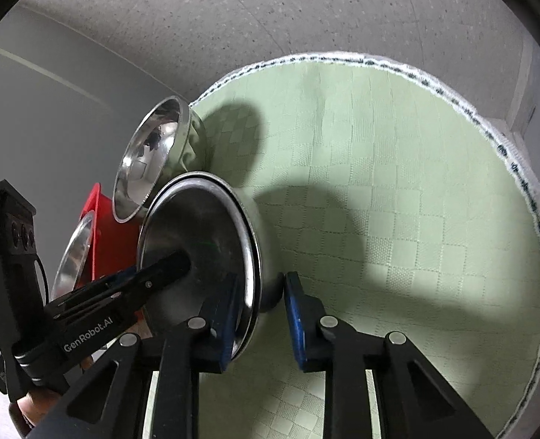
Query: Can you tell if the spot at pixel (395, 166) is closer to the camera than the rack at (109, 236)?
Result: yes
Query: Can you tell if the spot at pixel (329, 63) is closer to the camera than the plate at (74, 254)?
Result: yes
Query: Can you tell if the spot at pixel (235, 202) is closer to the camera than the spot at pixel (231, 305)?
Result: no
Query: Can you tell if the spot at pixel (100, 245) is closer to the camera than the spot at pixel (429, 80)?
Result: no
Query: Depth to the spot at pixel (215, 202), please. Reply in plain English.
Result: It's roughly 12.6cm from the lens.
